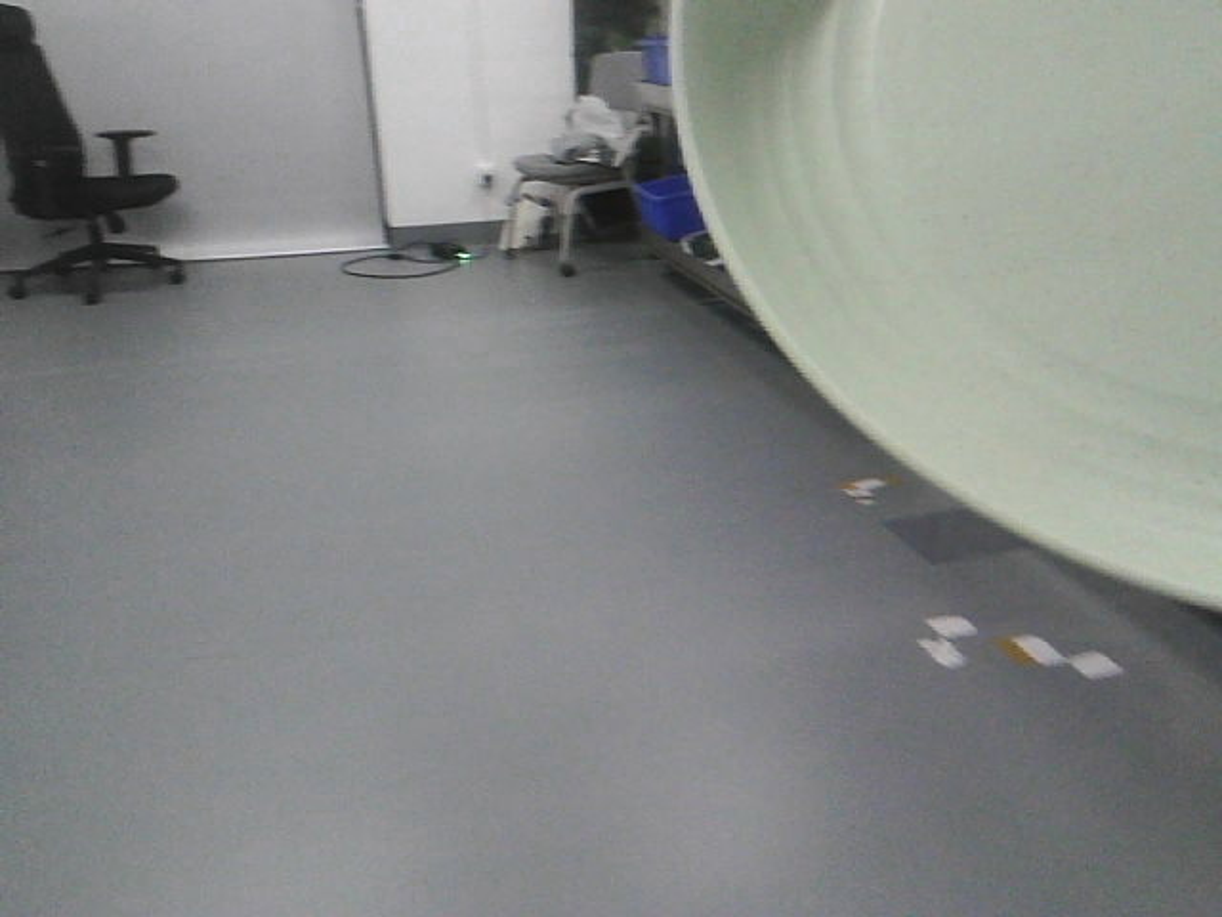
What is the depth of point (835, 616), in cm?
164.4
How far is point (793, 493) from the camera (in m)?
2.06
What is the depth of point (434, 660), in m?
1.57
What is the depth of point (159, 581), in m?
1.80
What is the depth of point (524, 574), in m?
1.81
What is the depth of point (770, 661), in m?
1.54
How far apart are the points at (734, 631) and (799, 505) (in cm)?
45.8
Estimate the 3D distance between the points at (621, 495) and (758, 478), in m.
0.32
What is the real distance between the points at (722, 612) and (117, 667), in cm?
103.6
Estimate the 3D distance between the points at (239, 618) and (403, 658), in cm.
33.9
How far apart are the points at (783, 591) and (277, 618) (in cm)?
92.0
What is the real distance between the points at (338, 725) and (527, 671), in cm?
30.7
